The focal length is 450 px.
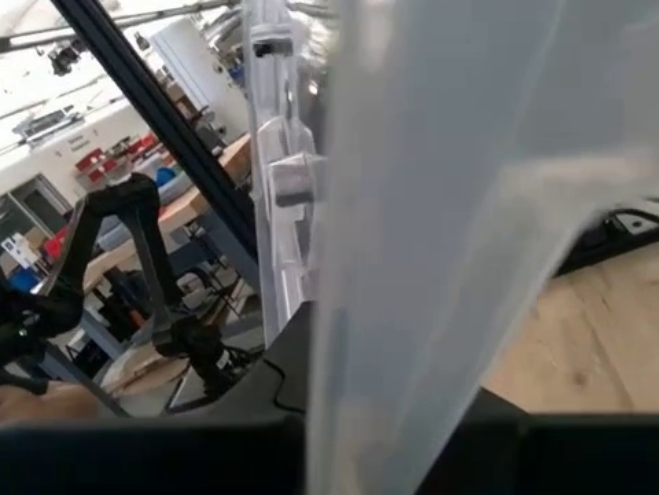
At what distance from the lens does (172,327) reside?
710 millimetres

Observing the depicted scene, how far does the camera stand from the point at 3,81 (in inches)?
139.87

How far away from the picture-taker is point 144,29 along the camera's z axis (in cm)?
438.2

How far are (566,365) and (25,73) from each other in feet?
15.180

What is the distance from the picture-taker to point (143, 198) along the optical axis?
2.223 feet

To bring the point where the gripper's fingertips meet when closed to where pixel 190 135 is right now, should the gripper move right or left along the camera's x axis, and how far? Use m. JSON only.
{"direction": "left", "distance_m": 0.175}

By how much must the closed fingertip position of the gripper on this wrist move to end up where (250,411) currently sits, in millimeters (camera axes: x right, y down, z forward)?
(-12, 3, -53)

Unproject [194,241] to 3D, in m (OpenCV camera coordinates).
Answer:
(-0.636, -0.029, 2.055)

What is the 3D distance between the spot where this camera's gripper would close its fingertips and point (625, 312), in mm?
461

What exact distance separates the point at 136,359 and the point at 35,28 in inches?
106.69

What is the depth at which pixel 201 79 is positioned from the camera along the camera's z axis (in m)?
4.467

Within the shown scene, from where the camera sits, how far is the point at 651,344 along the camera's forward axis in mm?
425

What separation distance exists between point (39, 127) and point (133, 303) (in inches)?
91.90

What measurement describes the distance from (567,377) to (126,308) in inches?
113.73

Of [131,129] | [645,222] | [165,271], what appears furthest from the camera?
[131,129]

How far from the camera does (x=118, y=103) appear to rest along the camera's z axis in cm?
429.1

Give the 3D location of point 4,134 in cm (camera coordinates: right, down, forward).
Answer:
(-280.2, -97.8, 361.6)

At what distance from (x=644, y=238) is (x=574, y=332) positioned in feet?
0.458

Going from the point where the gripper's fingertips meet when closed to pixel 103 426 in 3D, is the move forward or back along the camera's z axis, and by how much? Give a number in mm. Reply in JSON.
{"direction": "back", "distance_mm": 76}

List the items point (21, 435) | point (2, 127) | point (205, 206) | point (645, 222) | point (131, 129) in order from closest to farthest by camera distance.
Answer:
point (21, 435), point (645, 222), point (205, 206), point (2, 127), point (131, 129)

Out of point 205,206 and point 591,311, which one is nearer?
point 591,311

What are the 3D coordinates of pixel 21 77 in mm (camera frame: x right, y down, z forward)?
(-2680, -1476, 3651)

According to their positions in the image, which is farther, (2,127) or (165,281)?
(2,127)

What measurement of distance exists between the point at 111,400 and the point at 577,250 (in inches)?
81.07

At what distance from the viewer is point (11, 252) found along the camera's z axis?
65.79 inches

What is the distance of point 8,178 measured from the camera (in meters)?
3.641

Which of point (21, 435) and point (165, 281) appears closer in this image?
point (21, 435)
